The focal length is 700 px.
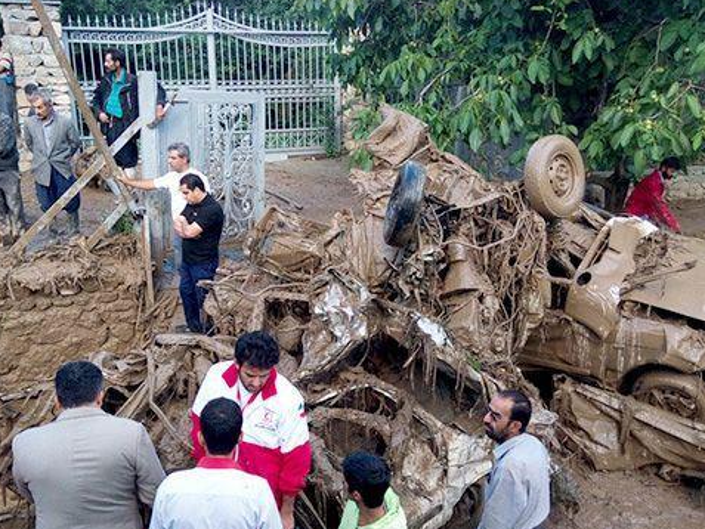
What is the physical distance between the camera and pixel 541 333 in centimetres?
624

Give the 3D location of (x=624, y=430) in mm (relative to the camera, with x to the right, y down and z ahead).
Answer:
(2210, 1354, 5754)

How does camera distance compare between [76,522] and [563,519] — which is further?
[563,519]

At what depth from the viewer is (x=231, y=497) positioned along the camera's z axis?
8.33 ft

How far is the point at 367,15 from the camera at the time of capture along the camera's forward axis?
8896 millimetres

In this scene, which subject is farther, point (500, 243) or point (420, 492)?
point (500, 243)

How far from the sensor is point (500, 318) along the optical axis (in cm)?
562

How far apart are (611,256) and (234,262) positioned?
355cm

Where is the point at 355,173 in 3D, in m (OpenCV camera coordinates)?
(0.02, -0.78, 5.99)

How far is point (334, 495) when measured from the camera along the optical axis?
12.9 ft

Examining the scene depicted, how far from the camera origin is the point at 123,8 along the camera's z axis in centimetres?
1437

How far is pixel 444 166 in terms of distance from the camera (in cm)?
602

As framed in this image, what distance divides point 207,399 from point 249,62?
11.0 m

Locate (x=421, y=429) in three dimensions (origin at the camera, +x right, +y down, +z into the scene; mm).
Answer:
(445, 1059, 4483)

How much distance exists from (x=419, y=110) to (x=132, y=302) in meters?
3.80

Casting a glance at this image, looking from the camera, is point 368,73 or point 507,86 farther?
point 368,73

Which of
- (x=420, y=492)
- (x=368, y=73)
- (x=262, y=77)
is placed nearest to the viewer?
(x=420, y=492)

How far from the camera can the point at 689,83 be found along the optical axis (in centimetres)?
682

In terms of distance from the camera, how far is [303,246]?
5.88 metres

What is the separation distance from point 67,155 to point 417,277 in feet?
14.9

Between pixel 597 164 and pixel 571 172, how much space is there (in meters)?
1.29

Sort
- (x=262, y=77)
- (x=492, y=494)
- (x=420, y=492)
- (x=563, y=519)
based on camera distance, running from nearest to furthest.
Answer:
(x=492, y=494) → (x=420, y=492) → (x=563, y=519) → (x=262, y=77)

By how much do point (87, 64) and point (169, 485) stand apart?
10.7 metres
